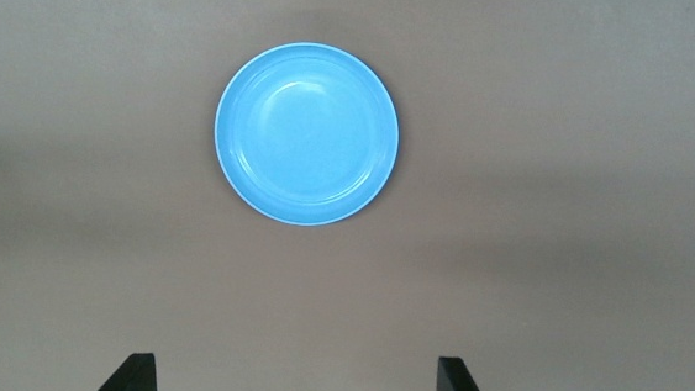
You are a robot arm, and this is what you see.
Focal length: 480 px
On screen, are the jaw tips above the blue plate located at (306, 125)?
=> no
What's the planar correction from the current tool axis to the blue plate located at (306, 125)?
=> 14mm to the left and 90mm up
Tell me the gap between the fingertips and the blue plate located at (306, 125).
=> ~392mm
